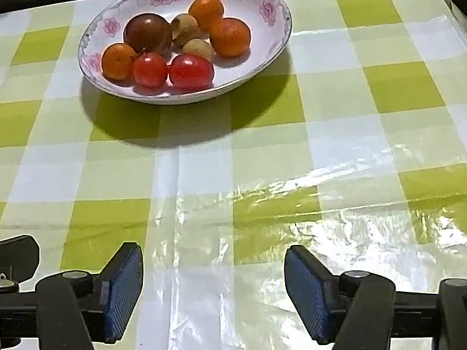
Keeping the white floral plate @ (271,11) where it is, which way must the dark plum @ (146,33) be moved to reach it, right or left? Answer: Right
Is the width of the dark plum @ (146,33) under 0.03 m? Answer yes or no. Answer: No
